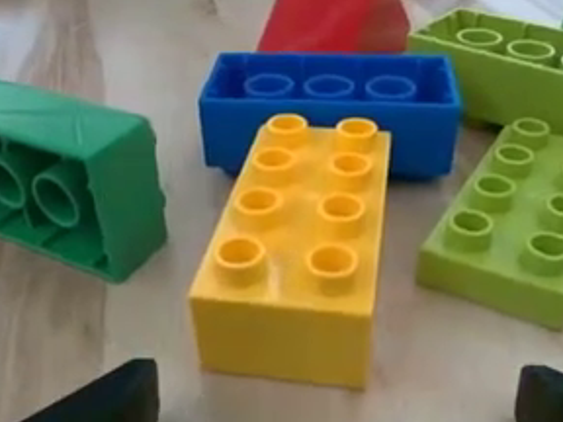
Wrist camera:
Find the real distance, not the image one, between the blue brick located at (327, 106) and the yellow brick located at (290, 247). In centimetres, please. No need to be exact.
About 5 centimetres
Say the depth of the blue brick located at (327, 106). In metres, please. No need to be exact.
About 0.15 metres
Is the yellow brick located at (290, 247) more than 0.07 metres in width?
No
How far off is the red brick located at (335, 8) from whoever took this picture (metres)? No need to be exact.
About 0.19 metres
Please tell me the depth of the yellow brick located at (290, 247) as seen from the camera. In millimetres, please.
About 115 millimetres
